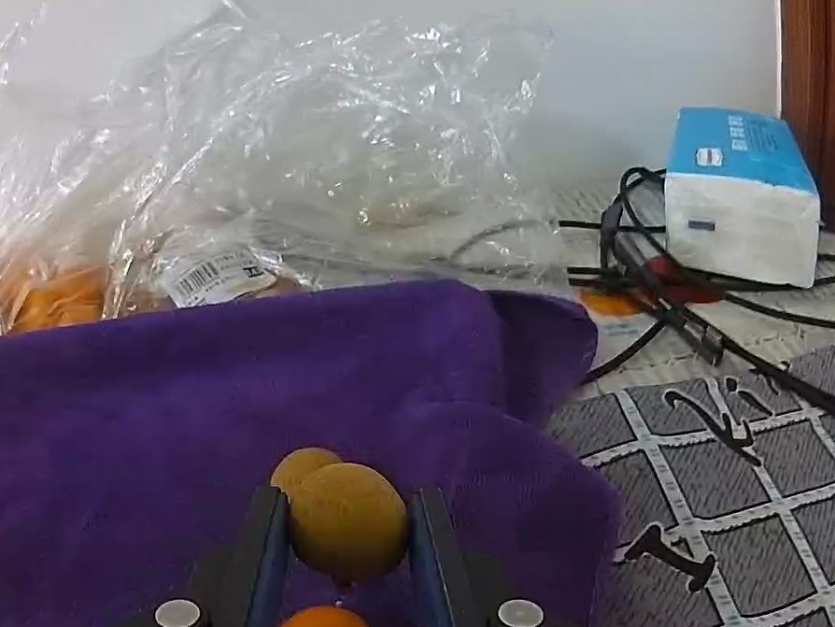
Were the blue-and-white box at x=739, y=188 exchanged with an item placed at the very middle of the picture, in which direction, left or right, would the item be carried?
(a) left (b) right
b
Which side of the frame should the arm head for if it wants to touch the purple towel at x=69, y=471: right or left?
(a) right (b) left
b
